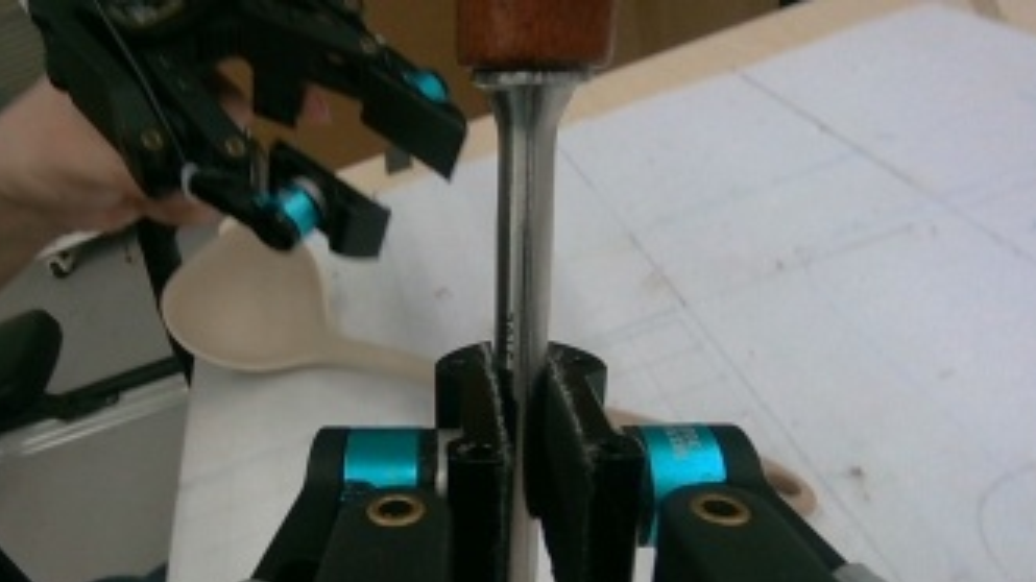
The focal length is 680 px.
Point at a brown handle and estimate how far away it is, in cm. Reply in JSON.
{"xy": [521, 35], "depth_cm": 8.1}
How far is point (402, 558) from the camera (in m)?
0.063
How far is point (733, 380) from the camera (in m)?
0.271
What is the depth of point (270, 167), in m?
0.205
